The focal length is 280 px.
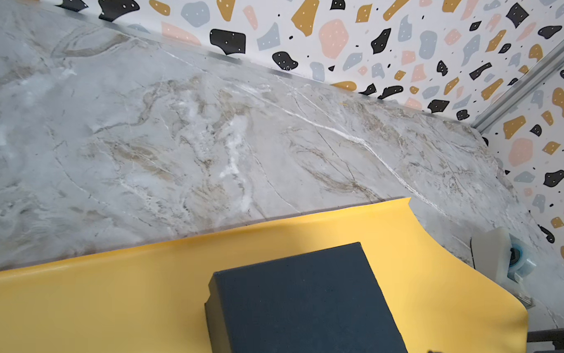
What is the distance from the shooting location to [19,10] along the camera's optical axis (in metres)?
0.349

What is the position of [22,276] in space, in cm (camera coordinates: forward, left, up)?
(20.2, 18.7, -6.8)

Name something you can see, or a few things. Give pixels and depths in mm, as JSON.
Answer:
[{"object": "gift box", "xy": [310, 341], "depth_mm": 171}]

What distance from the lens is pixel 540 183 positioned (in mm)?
600

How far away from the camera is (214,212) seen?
0.288 metres

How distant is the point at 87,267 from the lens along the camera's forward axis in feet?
0.719

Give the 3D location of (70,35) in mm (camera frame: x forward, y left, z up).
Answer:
(355, 243, 150)

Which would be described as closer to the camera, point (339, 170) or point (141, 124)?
point (141, 124)

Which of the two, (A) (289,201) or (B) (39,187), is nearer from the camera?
(B) (39,187)

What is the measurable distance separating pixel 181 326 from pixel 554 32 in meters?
0.819

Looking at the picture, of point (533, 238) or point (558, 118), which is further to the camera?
point (558, 118)

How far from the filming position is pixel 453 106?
2.217 feet

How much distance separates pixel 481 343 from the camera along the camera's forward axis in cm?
29.4

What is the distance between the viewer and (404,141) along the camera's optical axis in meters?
0.515

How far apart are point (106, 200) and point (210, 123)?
0.147 meters

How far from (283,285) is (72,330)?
153mm

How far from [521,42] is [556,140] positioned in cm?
21.2

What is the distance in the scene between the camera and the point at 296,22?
46.7cm
